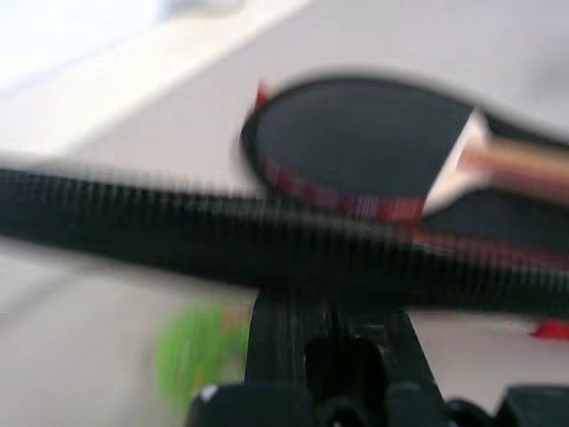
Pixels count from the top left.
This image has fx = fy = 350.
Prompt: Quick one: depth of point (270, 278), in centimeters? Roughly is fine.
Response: 8 cm.

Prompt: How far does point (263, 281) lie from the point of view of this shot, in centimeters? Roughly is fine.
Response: 8 cm.

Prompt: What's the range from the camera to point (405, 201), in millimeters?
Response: 223 mm.

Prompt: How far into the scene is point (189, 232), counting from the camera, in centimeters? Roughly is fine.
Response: 7 cm.

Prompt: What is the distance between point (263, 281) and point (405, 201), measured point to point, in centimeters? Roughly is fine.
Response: 17 cm.

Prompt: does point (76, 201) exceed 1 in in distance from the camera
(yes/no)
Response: Yes.

